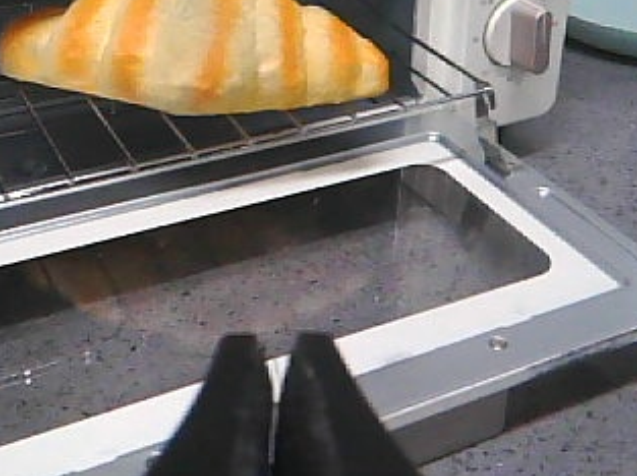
[request] Depth to the spot at pixel (355, 357), please. Give it in m. Round it. Just the number.
[reply] 0.34
[request] In this image, is the spot at pixel (357, 306) over 0.29 m away from the camera?
[reply] Yes.
[request] Identify the one closer to the camera: the spot at pixel (212, 432) or the spot at pixel (296, 267).
[reply] spot at pixel (212, 432)
[request] Estimate the camera's range to the spot at pixel (235, 326). Give it in m. Round it. Just the number.
[reply] 0.40
